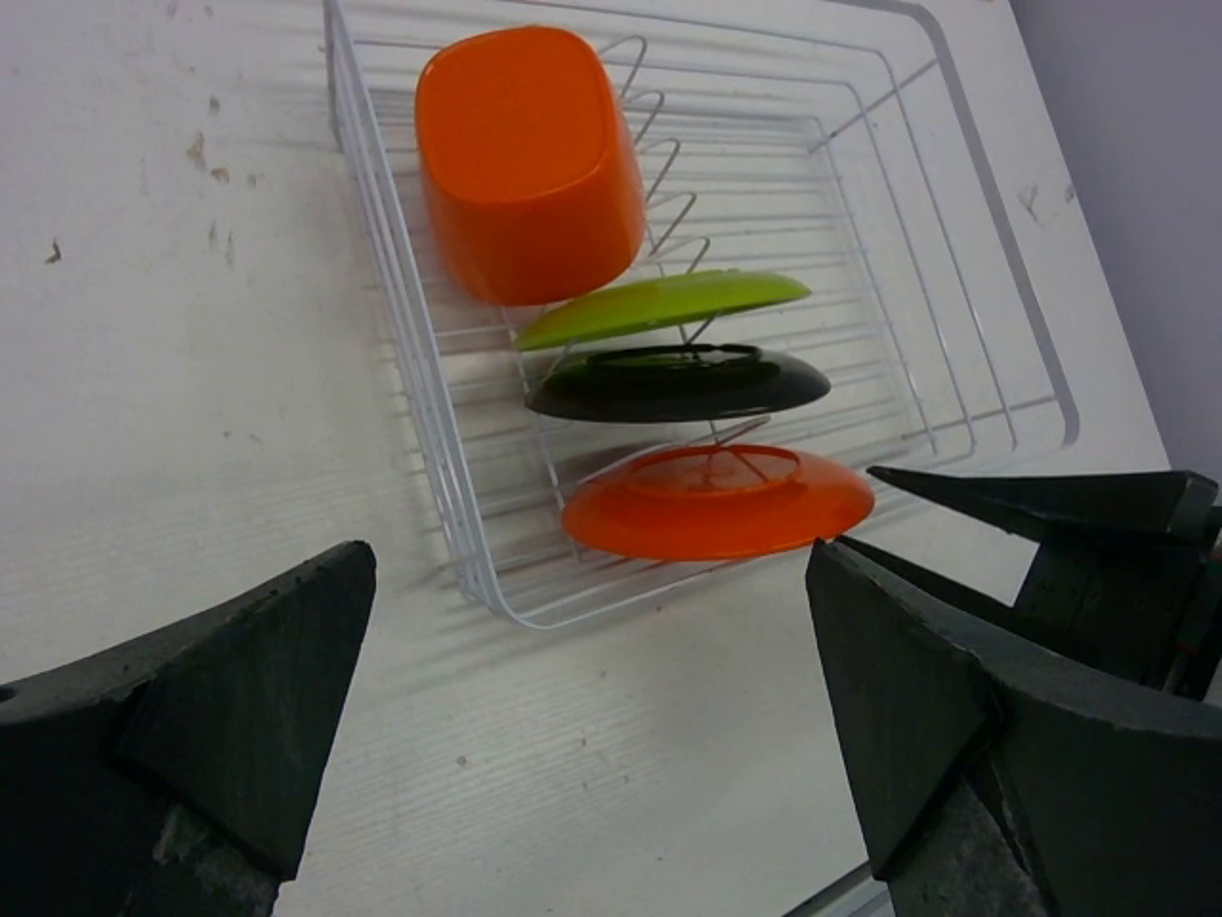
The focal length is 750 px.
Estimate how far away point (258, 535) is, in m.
0.34
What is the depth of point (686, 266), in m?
0.50
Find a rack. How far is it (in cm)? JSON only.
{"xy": [804, 153], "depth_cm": 59.0}
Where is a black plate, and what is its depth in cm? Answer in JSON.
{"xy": [676, 383], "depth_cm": 32.6}
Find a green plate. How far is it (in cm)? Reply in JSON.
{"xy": [684, 297], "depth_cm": 31.9}
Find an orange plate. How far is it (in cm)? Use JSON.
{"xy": [701, 501], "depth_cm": 32.5}
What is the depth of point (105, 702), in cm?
7.6
